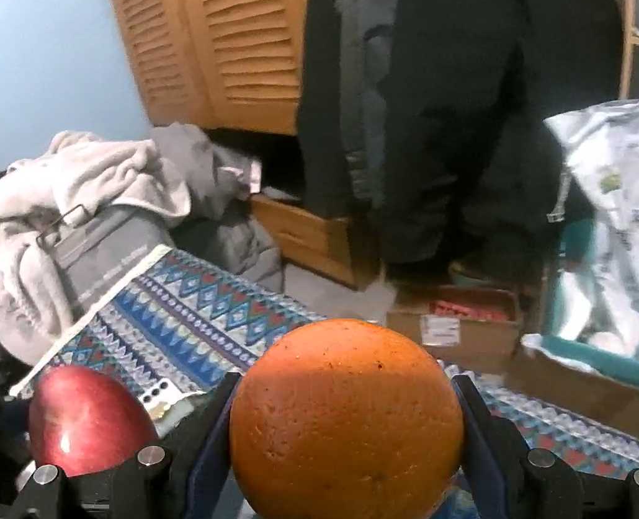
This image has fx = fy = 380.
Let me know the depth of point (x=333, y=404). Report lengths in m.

~0.078 m

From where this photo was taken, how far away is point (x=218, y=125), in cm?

~92.0 cm

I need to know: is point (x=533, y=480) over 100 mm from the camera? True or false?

false

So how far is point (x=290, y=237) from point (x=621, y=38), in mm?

~894 mm

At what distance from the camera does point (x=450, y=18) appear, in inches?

~15.2 in

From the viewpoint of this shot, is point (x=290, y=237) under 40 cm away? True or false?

false

